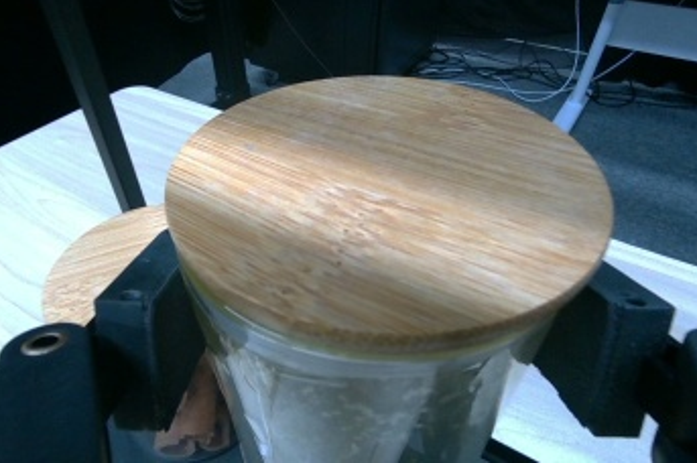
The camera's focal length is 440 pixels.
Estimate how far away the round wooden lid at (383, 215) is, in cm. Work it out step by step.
Real size ≈ 6.1 cm
Endpoints: (167, 215), (610, 215)
Size in the image = 610 - 167 = 443 px
Depth = focal length · real size / size in the image = 440 · 6.1 / 443 = 6.1 cm
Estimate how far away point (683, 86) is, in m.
1.686
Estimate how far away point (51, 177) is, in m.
0.358
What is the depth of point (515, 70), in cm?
189.1
